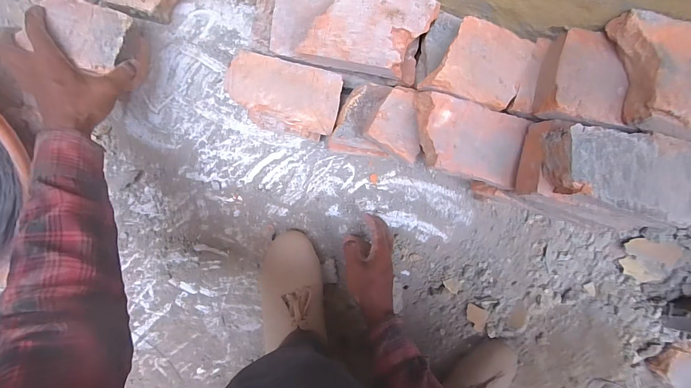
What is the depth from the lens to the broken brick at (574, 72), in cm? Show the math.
Opposite edges: (581, 29), (581, 122)
True span parallel to the image plane ≈ 10.4 cm
Span in pixels = 122 − 29 = 93 px
Focal length ≈ 330 px
Depth = focal length × true span / span in pixels = 330 × 10.4 / 93 = 36.9 cm
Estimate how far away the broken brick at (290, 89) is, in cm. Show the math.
Opposite edges: (224, 82), (338, 109)
True span parallel to the image plane ≈ 16.8 cm
Span in pixels = √((338 − 224)² + (109 − 82)²) = 117 px
Depth = focal length × true span / span in pixels = 330 × 16.8 / 117 = 47.4 cm
